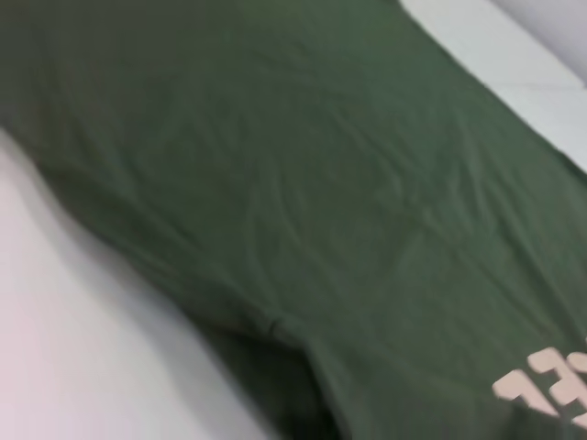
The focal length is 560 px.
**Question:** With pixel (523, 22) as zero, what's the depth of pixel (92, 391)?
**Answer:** -69.5 cm

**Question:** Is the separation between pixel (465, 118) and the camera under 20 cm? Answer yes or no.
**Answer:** no

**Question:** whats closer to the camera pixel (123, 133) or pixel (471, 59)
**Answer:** pixel (123, 133)

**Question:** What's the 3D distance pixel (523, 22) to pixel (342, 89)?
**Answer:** 58.8 cm

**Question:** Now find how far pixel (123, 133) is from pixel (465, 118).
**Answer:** 33.8 cm

